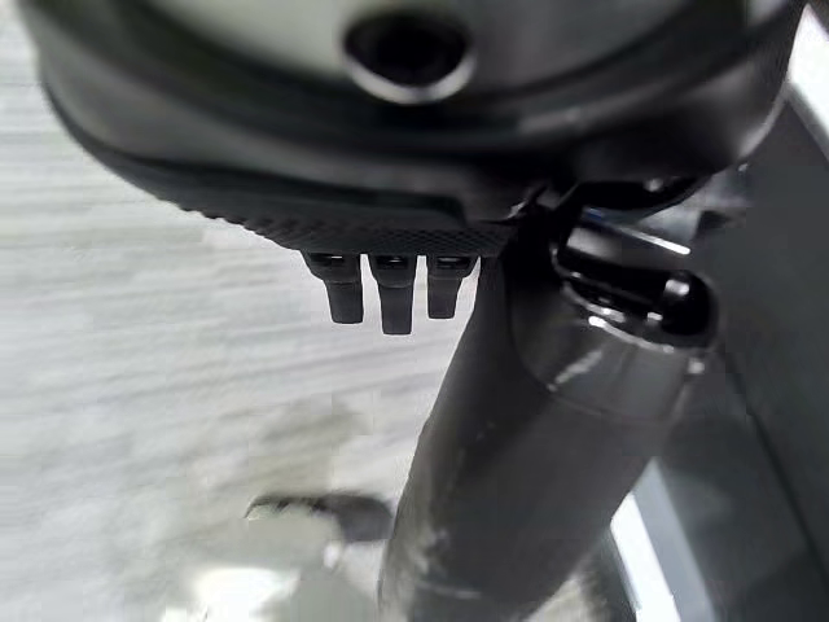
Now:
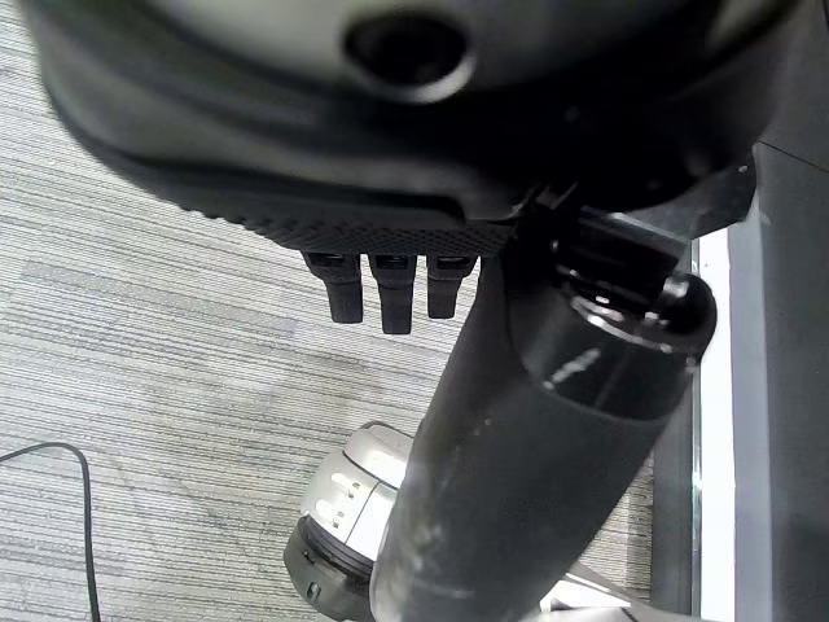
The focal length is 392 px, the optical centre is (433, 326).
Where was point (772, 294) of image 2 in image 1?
hidden
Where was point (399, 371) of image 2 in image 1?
[275, 431]
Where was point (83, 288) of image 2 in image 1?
out of view
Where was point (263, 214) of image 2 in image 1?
on the gripper
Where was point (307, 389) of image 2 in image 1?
[183, 490]
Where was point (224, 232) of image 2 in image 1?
[31, 371]
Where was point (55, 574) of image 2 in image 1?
out of view
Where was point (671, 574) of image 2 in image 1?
hidden
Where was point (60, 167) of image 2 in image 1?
out of view
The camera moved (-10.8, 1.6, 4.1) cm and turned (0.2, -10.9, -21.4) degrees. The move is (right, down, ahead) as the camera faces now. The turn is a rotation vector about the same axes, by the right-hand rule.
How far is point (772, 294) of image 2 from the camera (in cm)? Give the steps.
Match in image 1: hidden, so can't triangulate
Depth by eye ≈ 57.5 cm
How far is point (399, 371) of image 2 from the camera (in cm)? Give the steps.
Match in image 1: (275, 431)
Lens distortion: small
With the camera's turn undone = (275, 431) rotated by (-0.2, 10.9, 21.4) degrees = (329, 378)
Parallax in x = 329 - 399 = -70 px
Pixels from centre = 329 - 433 = -104 px
Depth = (focal length × move right - pixels from centre × move ahead) / parallax = (392 × (-10.8) - (-104) × 4.1) / (-70) = (-4233.6 - (-426.4)) / (-70) = -3807.2 / (-70) = 54.4 cm
